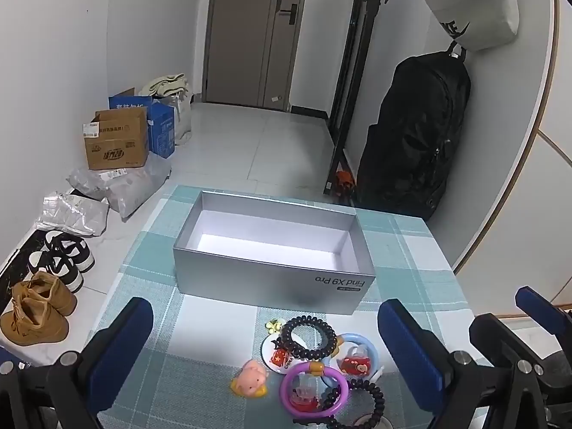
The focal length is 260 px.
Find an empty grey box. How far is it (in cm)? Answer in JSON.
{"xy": [273, 274], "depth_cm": 22.3}
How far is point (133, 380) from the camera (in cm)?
17.3
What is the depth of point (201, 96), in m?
2.34
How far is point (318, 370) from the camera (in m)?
0.19
